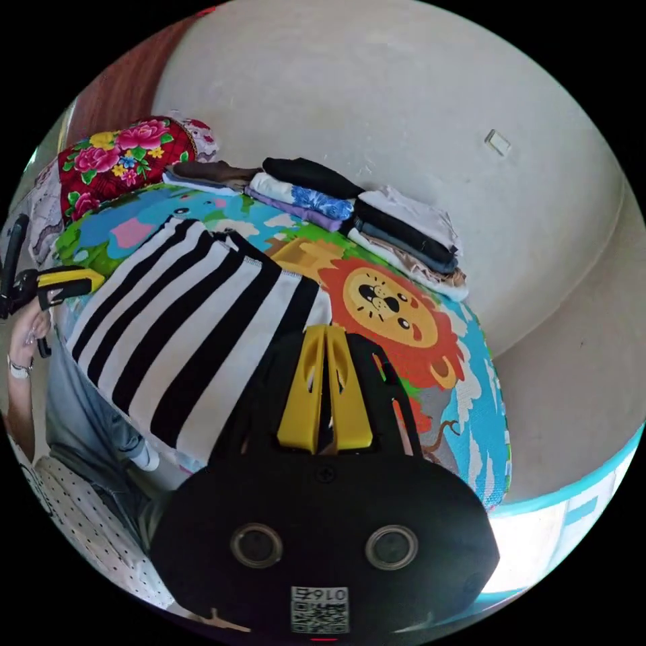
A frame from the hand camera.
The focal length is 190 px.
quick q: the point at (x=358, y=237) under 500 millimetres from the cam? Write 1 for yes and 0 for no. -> 0
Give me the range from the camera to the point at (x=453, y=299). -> 770 millimetres.
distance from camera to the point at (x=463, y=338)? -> 602 millimetres.
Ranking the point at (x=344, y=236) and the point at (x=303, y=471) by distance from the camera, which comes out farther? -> The point at (x=344, y=236).
